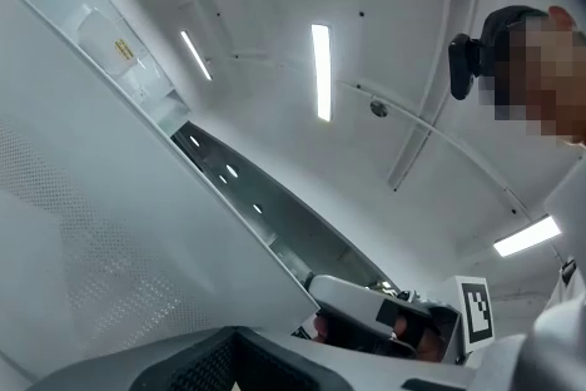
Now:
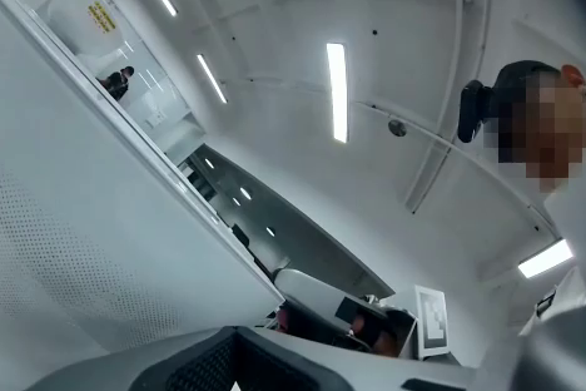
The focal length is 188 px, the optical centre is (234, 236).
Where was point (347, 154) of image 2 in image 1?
[331, 133]
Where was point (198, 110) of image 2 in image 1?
[182, 88]
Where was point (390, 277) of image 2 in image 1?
[372, 253]
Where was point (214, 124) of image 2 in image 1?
[199, 101]
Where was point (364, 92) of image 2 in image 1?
[349, 72]
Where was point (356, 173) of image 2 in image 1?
[340, 151]
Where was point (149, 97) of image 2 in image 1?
[131, 75]
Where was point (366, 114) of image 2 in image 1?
[349, 94]
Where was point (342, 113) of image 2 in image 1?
[326, 92]
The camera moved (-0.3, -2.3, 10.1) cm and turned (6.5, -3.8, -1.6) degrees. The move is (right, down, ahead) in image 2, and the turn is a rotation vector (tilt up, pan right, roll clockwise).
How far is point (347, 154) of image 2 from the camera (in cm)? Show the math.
Match in image 1: (331, 133)
Lens distortion: too large to triangulate
Estimated depth ≈ 306.5 cm
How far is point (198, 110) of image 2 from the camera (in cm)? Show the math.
Match in image 1: (182, 88)
Lens distortion: too large to triangulate
Estimated depth ≈ 479.3 cm
